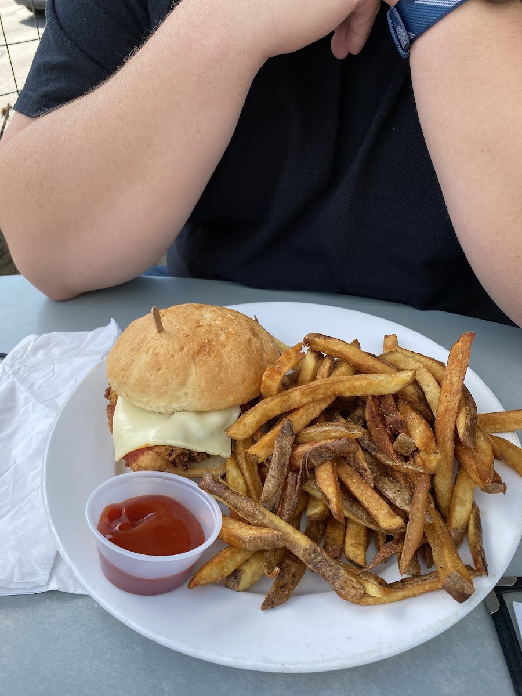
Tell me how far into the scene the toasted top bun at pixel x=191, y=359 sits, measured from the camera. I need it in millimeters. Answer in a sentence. In this image, the depth of the toasted top bun at pixel x=191, y=359 is roughly 430 millimeters.
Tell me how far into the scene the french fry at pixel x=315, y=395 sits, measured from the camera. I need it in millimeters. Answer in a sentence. In this image, the depth of the french fry at pixel x=315, y=395 is roughly 399 millimeters.
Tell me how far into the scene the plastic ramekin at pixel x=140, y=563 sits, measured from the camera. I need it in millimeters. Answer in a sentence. In this image, the depth of the plastic ramekin at pixel x=140, y=563 is roughly 338 millimeters.
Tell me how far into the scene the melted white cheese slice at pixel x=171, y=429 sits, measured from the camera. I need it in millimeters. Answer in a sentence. In this image, the depth of the melted white cheese slice at pixel x=171, y=429 is roughly 424 millimeters.
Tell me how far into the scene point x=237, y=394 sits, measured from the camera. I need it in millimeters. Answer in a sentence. In this image, the depth of point x=237, y=394 is roughly 434 millimeters.
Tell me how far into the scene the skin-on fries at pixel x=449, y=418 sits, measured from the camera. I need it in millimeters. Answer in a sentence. In this image, the depth of the skin-on fries at pixel x=449, y=418 is roughly 380 millimeters.
